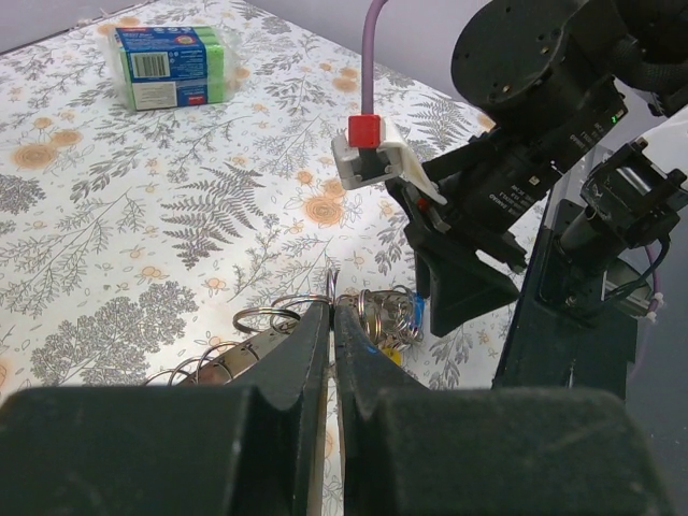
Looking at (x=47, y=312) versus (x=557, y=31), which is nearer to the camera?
(x=557, y=31)

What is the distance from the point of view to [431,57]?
705mm

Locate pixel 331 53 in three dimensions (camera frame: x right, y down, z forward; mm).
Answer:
(-7, -354, 712)

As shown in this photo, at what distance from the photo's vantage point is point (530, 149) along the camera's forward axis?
255mm

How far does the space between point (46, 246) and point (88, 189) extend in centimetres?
7.9

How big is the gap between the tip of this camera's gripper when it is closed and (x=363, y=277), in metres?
0.285

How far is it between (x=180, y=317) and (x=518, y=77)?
0.310 m

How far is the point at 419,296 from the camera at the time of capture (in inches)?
15.24

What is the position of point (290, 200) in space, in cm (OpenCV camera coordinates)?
(-5.1, -7.0, 48.0)

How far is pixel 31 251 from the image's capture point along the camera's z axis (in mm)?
376

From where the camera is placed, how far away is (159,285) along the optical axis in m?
0.381

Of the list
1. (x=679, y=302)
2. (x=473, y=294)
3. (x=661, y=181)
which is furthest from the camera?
(x=679, y=302)

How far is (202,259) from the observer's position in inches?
16.04

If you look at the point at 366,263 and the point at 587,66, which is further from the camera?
the point at 366,263

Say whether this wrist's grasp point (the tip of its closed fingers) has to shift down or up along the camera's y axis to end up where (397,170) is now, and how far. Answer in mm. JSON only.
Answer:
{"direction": "up", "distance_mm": 75}

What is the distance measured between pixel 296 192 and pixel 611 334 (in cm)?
38.1

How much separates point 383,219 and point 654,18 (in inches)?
12.00

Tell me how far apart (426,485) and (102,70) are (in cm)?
67.6

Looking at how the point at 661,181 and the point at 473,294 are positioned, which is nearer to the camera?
the point at 473,294

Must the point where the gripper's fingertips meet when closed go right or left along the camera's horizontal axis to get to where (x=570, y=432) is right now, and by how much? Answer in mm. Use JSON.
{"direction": "right", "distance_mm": 19}

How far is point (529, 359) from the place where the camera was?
16.26 inches

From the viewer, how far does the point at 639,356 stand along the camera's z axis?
44.2cm

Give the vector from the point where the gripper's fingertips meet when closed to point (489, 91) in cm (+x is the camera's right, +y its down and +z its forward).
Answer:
(7.8, -10.3, 6.0)

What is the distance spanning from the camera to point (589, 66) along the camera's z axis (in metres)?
0.214

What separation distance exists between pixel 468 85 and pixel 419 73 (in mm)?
571

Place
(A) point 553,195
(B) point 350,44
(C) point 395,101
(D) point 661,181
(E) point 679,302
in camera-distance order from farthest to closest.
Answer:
(B) point 350,44
(C) point 395,101
(A) point 553,195
(E) point 679,302
(D) point 661,181

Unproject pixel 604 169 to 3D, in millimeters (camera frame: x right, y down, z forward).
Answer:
(272, -93, 421)
